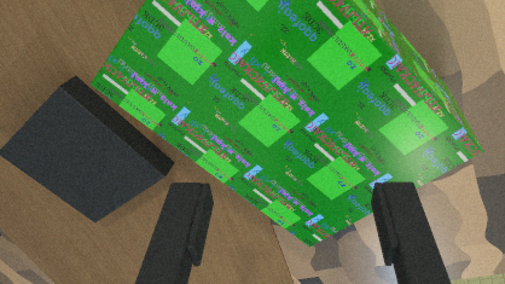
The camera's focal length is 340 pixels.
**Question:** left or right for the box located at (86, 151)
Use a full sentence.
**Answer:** From the hand's current position, the box located at (86, 151) is to the left.

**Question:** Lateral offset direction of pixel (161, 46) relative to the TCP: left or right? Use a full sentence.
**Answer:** In this image, pixel (161, 46) sits on the gripper's left.

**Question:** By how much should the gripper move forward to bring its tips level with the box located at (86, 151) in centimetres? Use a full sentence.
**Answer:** To be level with the box located at (86, 151), the gripper must still advance 13.8cm.

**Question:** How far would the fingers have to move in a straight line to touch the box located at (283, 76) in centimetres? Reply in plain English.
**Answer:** Straight-line range from the fingertips to the box located at (283, 76): 6.7cm.

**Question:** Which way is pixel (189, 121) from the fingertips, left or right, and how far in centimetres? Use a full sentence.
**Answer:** The lateral shift required before the jaws line up with pixel (189, 121) is 6.0cm to the left.

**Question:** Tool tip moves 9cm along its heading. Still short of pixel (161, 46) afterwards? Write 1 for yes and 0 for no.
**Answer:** 0

